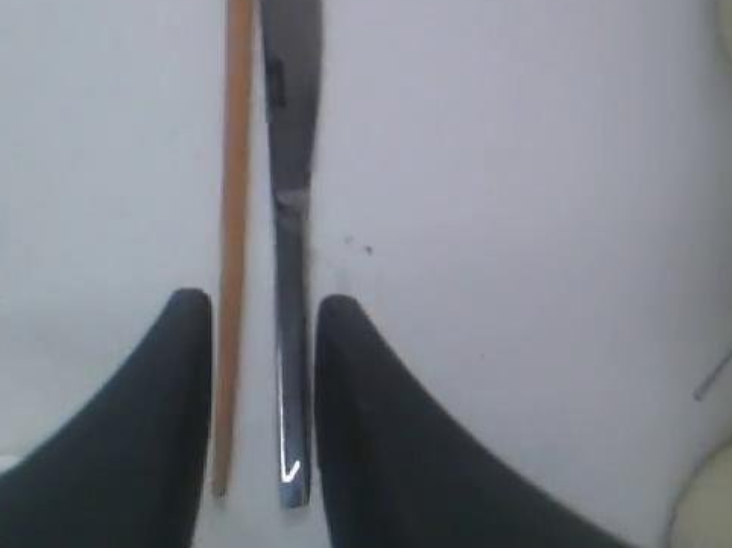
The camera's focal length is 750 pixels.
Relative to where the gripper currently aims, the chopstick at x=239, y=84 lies 1 cm to the left and 3 cm up.
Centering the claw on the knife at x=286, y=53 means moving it 0 cm to the right and 3 cm up.
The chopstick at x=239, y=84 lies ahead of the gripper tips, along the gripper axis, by 10 cm.
